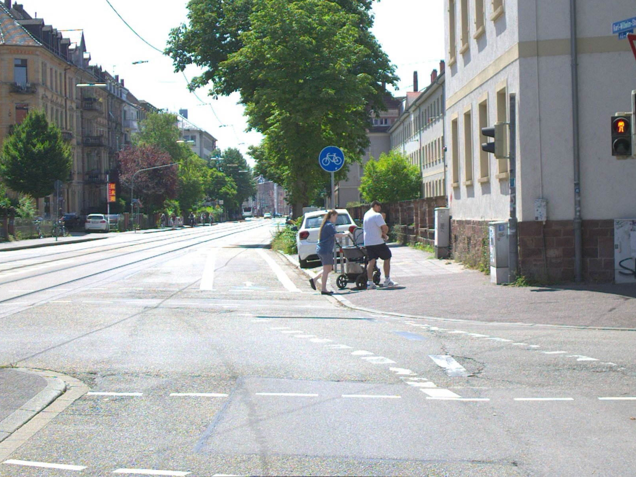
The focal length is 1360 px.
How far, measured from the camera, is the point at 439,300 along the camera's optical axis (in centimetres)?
2267

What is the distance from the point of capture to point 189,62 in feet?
200

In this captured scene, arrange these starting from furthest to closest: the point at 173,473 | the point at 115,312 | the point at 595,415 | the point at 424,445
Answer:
the point at 115,312 → the point at 595,415 → the point at 424,445 → the point at 173,473

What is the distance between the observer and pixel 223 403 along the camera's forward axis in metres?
10.9

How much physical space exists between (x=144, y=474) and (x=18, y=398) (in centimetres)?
302

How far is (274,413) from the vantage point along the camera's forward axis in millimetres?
10269

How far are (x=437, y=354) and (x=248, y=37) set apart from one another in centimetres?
4734

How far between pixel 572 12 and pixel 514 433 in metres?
14.6

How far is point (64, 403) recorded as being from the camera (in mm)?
10707

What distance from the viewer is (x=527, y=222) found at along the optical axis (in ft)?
77.0

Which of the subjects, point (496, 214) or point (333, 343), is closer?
point (333, 343)

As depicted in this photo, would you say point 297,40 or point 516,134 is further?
point 297,40

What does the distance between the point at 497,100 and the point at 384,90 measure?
31347 mm

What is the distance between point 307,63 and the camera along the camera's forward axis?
2040 inches

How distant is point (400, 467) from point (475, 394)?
3434 mm

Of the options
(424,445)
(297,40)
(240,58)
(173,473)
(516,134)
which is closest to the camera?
(173,473)

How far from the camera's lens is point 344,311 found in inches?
833

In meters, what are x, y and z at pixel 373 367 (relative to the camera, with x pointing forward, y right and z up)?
(13.15, 0.53, -1.24)

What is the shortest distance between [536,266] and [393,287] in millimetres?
3697

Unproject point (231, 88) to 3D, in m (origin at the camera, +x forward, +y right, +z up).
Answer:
(66.15, -4.18, 7.24)

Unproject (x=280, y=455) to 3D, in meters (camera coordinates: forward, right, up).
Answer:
(8.52, -0.24, -1.35)

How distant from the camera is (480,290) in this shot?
23.2 m

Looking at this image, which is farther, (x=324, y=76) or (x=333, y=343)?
(x=324, y=76)
